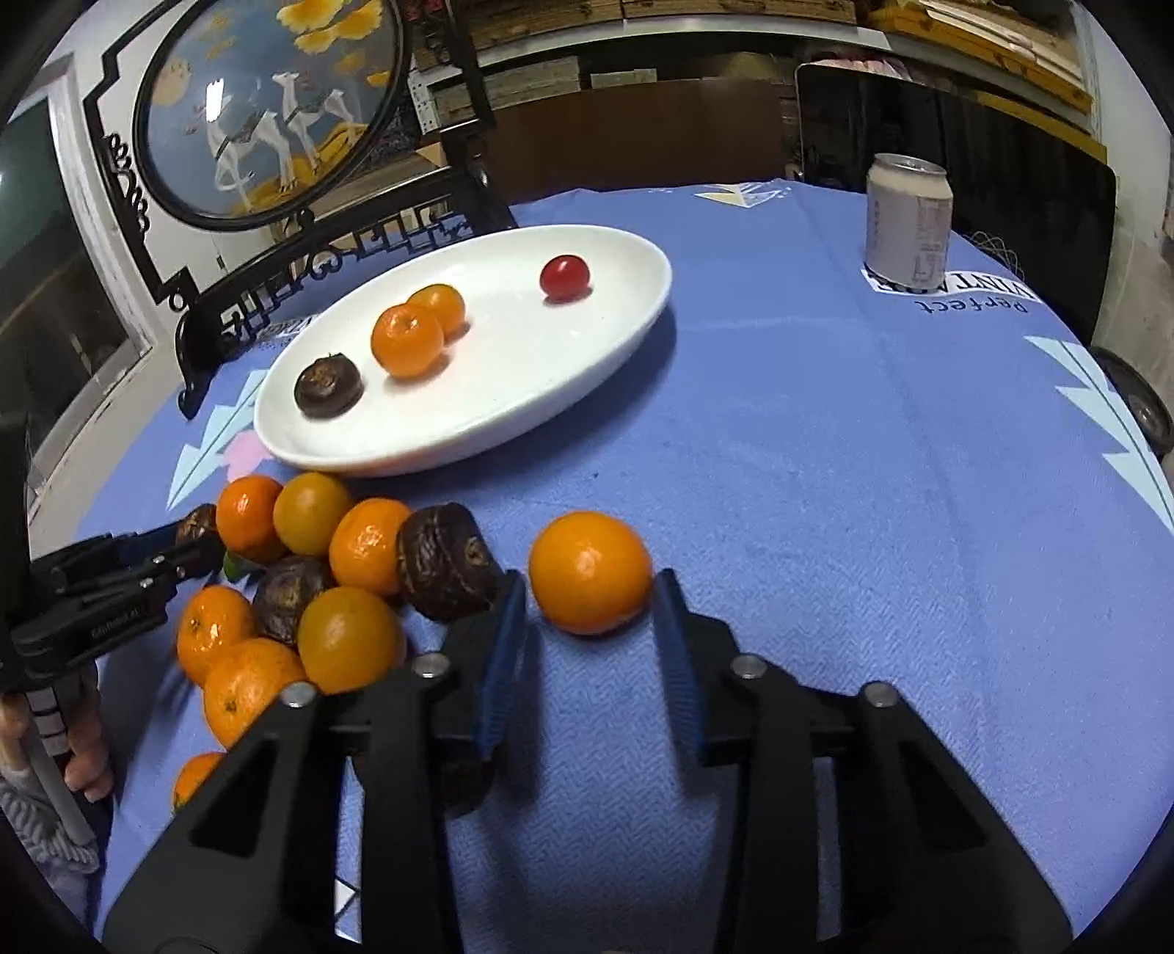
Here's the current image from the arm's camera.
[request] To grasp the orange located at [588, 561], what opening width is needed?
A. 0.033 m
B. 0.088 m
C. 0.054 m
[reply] A
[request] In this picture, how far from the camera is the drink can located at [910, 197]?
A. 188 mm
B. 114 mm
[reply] A
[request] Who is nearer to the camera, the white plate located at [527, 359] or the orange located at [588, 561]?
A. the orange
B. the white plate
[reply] A
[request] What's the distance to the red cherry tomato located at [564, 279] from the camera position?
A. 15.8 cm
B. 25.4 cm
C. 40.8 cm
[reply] B
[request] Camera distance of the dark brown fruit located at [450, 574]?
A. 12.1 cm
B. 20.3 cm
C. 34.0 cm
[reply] A
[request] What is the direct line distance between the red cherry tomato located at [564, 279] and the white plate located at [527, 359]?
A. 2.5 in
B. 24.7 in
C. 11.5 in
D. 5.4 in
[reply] A
